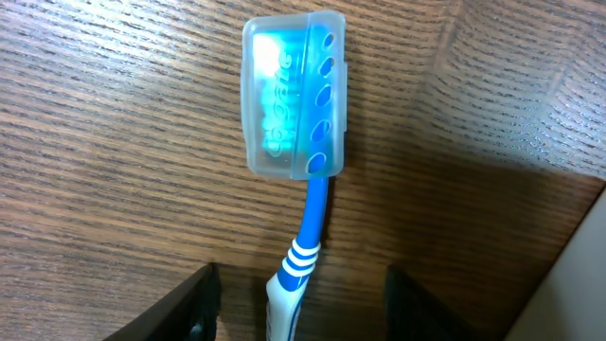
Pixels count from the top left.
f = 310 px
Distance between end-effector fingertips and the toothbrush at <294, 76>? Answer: 6.1 centimetres
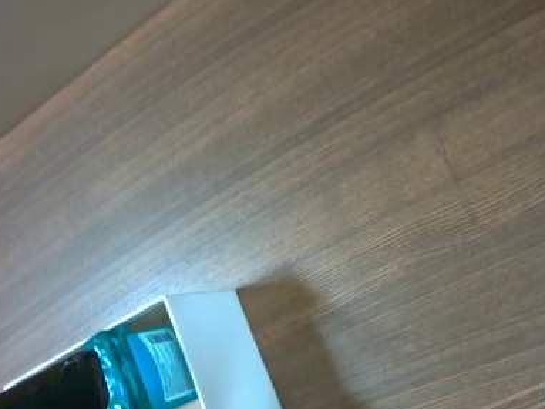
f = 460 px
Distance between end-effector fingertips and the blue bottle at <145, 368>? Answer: 30.1 centimetres
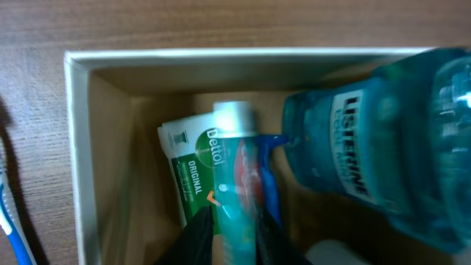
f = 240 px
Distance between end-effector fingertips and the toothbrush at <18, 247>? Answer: 17.4 centimetres
